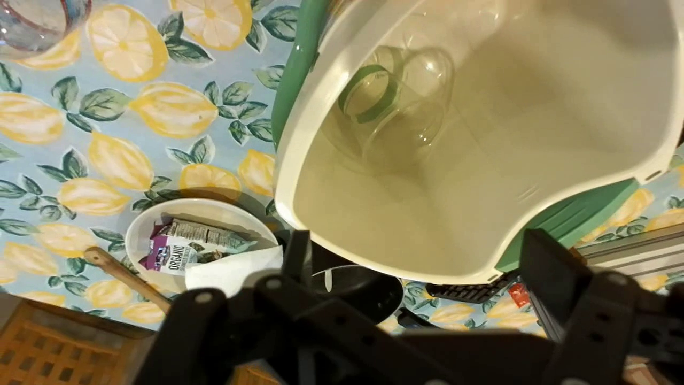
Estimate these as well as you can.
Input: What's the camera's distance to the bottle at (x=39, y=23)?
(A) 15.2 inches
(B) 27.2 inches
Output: A
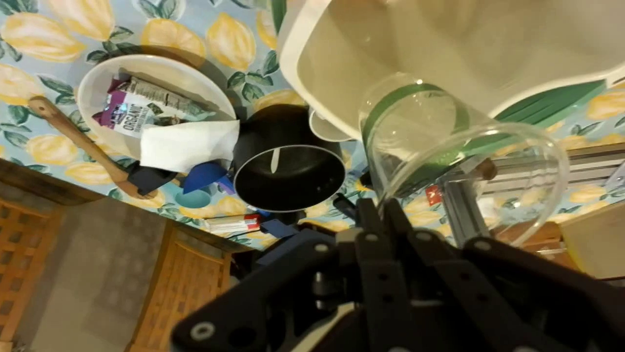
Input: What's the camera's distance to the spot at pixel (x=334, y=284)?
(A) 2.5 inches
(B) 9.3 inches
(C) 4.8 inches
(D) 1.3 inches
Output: C
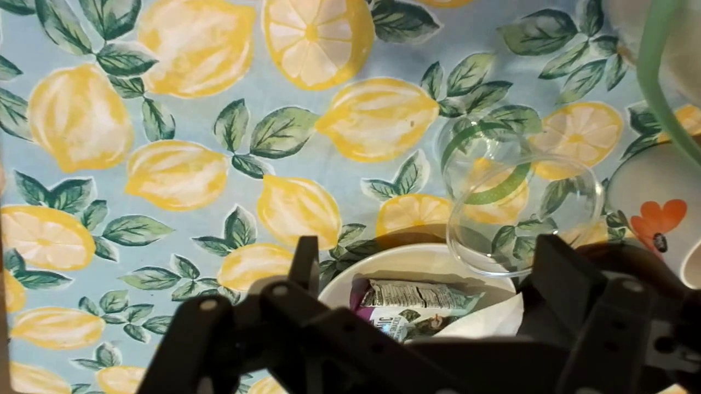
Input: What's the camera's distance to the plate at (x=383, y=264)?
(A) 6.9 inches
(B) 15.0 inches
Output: B
